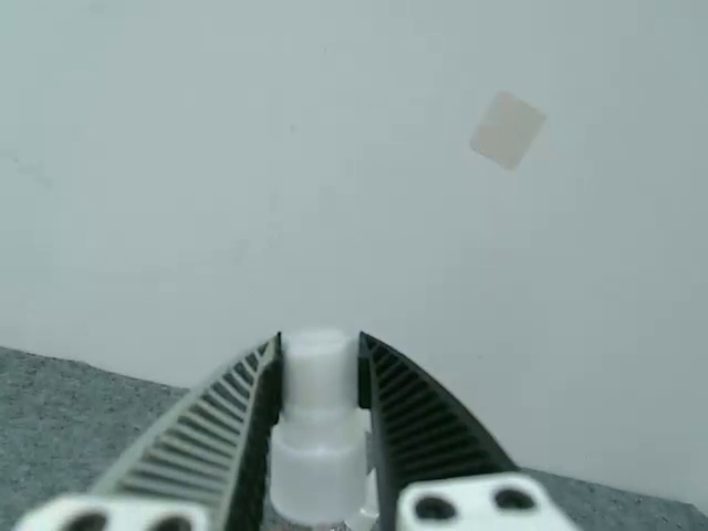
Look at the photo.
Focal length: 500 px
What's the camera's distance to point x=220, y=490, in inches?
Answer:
Approximately 3.1 inches
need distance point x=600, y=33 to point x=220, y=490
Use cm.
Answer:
Approximately 54.2 centimetres
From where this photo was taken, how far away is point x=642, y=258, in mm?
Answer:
Approximately 559 millimetres
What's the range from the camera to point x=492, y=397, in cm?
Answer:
Approximately 64.8 centimetres
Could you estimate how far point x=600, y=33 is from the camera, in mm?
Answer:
Approximately 479 millimetres
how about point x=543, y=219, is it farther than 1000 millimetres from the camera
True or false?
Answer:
False
